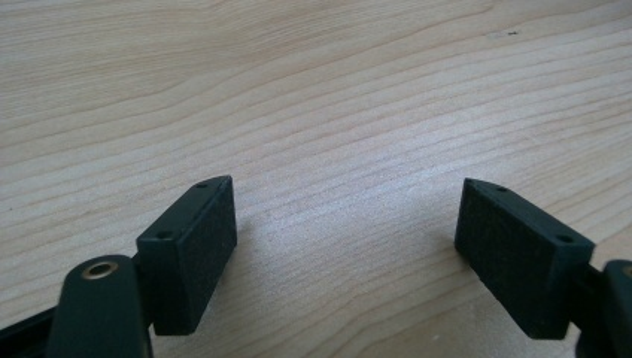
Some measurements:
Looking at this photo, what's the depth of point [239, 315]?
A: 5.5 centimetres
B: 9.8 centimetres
B: 9.8 centimetres
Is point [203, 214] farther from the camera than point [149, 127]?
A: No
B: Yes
A: No
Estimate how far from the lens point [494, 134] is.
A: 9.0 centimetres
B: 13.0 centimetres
B: 13.0 centimetres
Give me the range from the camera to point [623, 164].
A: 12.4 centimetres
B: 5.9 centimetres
A: 12.4 centimetres
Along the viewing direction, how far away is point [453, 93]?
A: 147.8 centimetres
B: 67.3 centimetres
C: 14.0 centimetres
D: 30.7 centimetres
C: 14.0 centimetres
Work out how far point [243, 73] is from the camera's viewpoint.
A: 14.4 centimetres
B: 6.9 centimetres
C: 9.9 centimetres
A: 14.4 centimetres
